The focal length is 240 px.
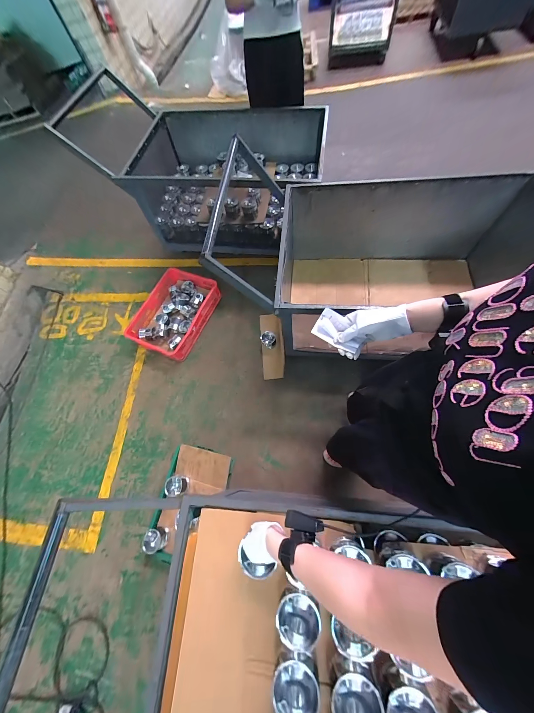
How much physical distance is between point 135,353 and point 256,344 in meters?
0.852

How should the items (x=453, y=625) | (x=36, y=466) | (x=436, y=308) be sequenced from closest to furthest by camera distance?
1. (x=453, y=625)
2. (x=436, y=308)
3. (x=36, y=466)

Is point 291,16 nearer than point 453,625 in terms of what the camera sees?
No

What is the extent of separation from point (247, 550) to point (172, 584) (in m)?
0.333

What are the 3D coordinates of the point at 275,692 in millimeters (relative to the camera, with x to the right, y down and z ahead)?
(18, 690, 489)

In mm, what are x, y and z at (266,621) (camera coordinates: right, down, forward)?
(0, 646, 580)

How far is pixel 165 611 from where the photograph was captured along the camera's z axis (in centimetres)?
65.6

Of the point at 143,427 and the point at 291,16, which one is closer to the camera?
the point at 291,16

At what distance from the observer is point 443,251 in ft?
4.300

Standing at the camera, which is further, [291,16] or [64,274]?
[64,274]

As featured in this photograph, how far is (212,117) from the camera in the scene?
4.356 ft

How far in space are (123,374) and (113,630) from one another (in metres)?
1.275

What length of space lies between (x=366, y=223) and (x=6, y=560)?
2.570 m

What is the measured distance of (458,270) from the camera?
1333 mm

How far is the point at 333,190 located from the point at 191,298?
1082 mm

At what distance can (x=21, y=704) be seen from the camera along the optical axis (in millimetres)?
1038

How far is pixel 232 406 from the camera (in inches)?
58.66

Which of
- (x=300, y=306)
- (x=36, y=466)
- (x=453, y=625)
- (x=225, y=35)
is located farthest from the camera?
(x=225, y=35)

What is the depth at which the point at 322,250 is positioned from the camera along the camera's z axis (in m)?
1.461

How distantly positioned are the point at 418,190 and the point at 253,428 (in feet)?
4.689

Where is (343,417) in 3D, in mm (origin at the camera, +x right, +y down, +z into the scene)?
(451, 355, 1392)

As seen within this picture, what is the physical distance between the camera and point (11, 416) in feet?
5.038

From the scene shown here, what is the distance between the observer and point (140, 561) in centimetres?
119.6
